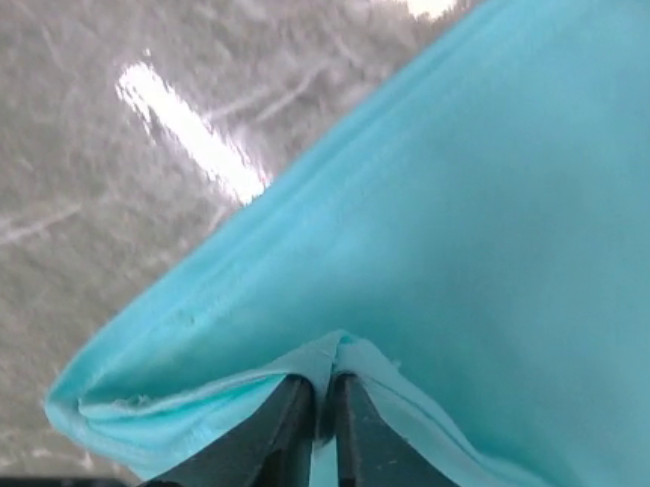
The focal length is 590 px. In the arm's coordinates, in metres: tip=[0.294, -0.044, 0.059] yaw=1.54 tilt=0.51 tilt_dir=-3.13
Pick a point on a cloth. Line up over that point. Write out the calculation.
Cloth: at (558, 241)
Spot straight below the gripper: (335, 312)
Gap right in the image ≈ 0.068 m
Gap up in the image ≈ 0.026 m
Image right, in the arm's axes = (cos(yaw), sin(yaw)) = (cos(1.54), sin(1.54)) = (0.031, 1.000)
Image up, in the arm's axes = (-sin(yaw), cos(yaw)) = (-1.000, 0.031)
Move = gap right × image right + gap up × image up = 0.068 × (0.031, 1.000) + 0.026 × (-1.000, 0.031) = (-0.024, 0.069) m
Target = tip + move = (0.294, -0.044) + (-0.024, 0.069) = (0.270, 0.025) m
Distance to move = √((-0.024)² + 0.069²) = 0.073 m
Lined up to begin with (within 0.02 m)? 0.073 ≥ 0.02, so no
